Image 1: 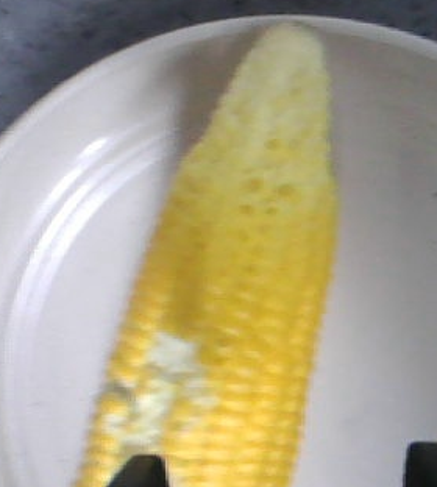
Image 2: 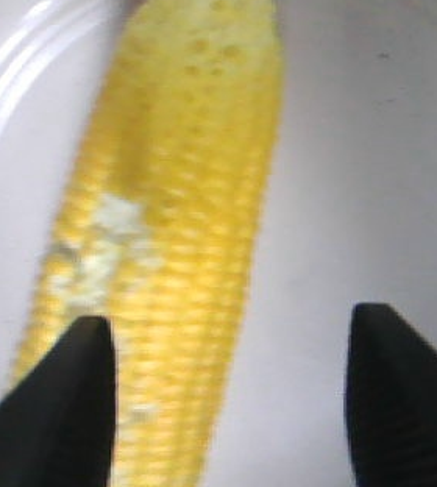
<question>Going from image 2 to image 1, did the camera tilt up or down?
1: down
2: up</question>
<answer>2: up</answer>
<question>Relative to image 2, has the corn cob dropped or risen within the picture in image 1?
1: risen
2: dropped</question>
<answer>2: dropped</answer>
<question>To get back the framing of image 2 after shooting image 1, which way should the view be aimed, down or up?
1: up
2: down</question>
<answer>2: down</answer>
